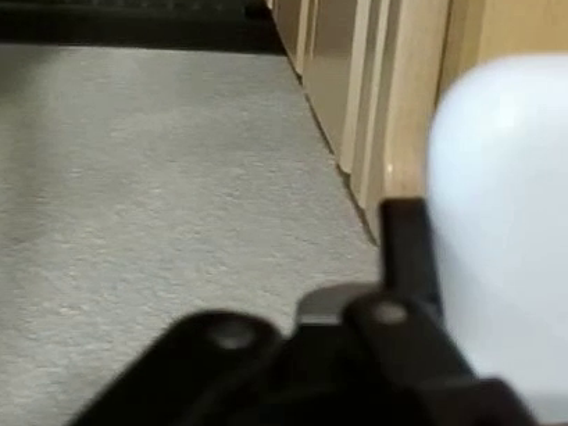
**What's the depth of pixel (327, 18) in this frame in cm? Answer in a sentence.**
Along the camera's viewing axis, pixel (327, 18) is 52.1cm out.

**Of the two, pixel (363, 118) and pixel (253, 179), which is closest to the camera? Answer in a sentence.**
Between pixel (363, 118) and pixel (253, 179), the lens is nearest to pixel (363, 118).

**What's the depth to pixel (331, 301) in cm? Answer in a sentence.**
From where the picture was taken, pixel (331, 301) is about 14.4cm away.

